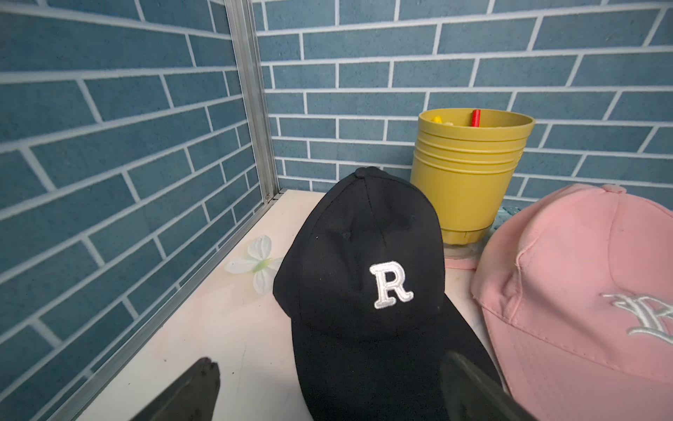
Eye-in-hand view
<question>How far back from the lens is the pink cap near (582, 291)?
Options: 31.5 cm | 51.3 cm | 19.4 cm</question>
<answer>19.4 cm</answer>
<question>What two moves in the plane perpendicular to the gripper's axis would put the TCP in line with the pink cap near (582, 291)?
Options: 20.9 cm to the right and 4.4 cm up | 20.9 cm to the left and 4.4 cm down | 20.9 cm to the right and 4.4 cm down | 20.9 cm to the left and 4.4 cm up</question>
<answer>20.9 cm to the right and 4.4 cm down</answer>
